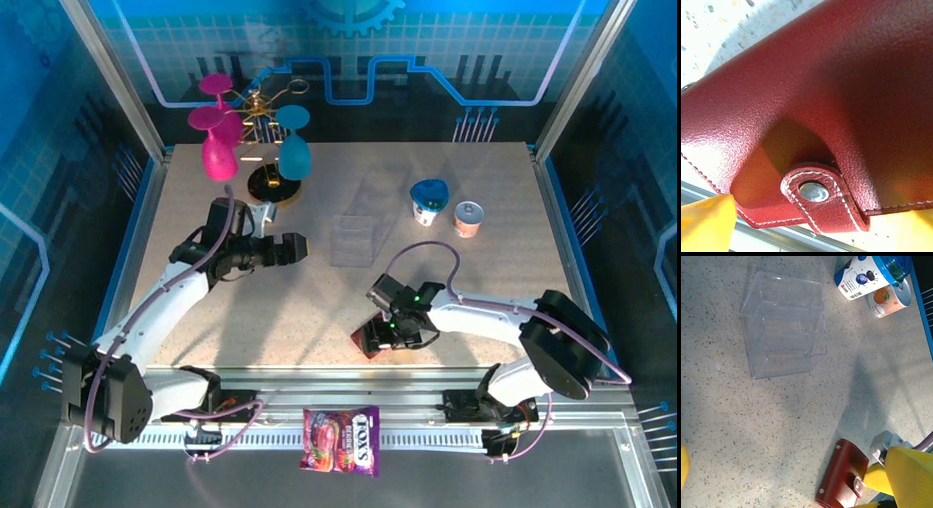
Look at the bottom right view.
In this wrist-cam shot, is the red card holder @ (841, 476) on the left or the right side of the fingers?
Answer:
Right
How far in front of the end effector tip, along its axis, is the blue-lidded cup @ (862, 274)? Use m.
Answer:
0.343 m
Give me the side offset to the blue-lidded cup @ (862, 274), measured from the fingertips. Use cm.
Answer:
Right: 13.3 cm
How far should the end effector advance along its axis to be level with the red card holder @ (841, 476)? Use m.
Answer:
0.142 m
